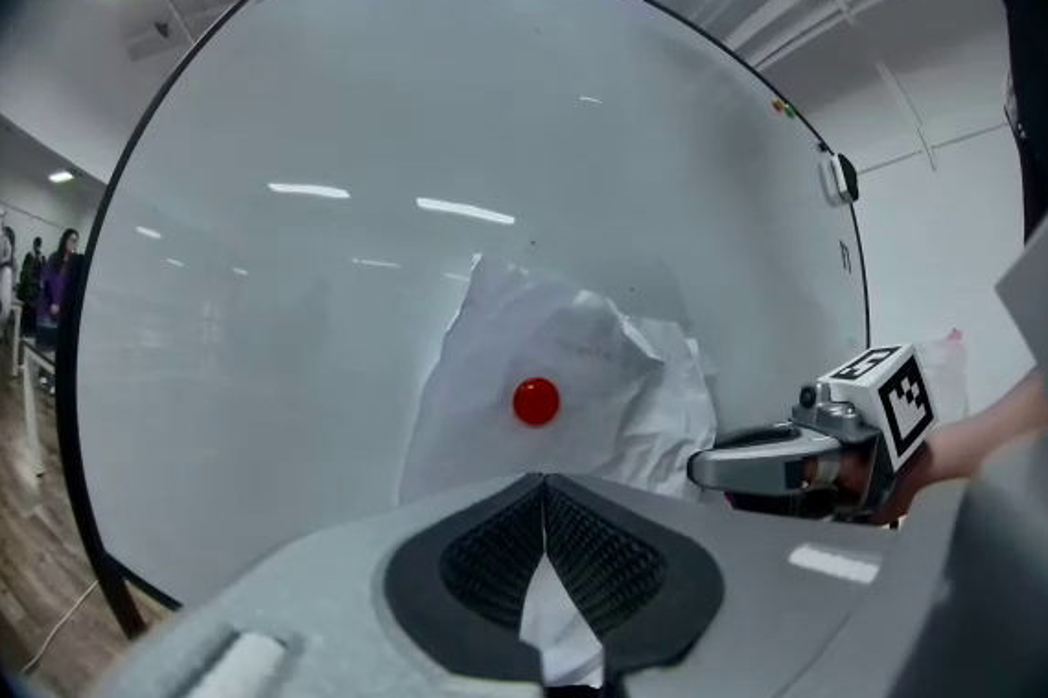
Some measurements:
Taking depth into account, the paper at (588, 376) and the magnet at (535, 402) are 1.6 inches apart.
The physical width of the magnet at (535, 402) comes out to 1.2 inches.
